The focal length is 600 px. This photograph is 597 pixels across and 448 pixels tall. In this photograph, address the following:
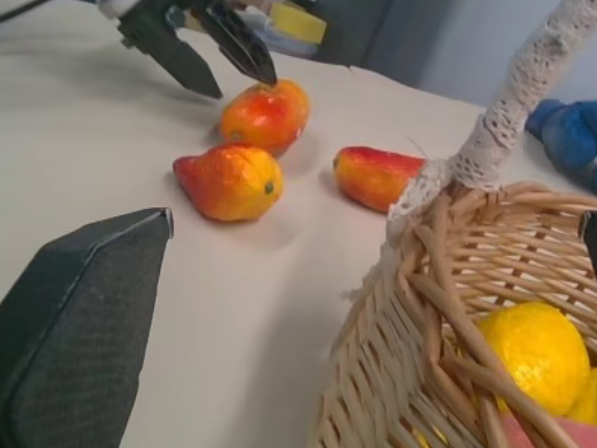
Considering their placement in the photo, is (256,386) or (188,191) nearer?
(256,386)

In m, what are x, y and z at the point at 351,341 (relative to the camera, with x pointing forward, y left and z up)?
(0.222, -0.020, -0.043)

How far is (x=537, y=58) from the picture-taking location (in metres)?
0.197

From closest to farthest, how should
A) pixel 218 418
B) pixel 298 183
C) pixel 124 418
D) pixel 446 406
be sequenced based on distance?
pixel 124 418, pixel 446 406, pixel 218 418, pixel 298 183

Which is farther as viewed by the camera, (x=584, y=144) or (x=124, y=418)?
(x=584, y=144)

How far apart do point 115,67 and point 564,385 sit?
16.10 inches

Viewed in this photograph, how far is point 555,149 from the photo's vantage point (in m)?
0.688

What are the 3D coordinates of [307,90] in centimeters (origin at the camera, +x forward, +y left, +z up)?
(61.1, -1.1, 13.8)

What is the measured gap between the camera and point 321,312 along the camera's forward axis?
31.7 centimetres

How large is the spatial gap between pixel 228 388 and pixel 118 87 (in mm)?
294

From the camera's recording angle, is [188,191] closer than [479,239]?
No

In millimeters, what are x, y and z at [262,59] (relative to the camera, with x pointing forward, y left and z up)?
(440, 26, 122)

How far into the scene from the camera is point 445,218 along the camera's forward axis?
202 mm

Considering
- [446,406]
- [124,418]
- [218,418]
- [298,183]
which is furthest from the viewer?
[298,183]

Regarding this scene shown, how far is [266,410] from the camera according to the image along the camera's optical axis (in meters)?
0.247

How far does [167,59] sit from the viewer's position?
429 millimetres

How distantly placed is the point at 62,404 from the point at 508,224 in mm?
226

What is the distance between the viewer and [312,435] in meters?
0.237

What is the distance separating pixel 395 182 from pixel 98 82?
0.237 m

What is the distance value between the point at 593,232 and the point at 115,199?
289mm

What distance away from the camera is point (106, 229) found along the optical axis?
8.2 cm

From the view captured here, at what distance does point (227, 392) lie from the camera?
24.9cm

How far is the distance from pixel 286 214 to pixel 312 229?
0.064 feet
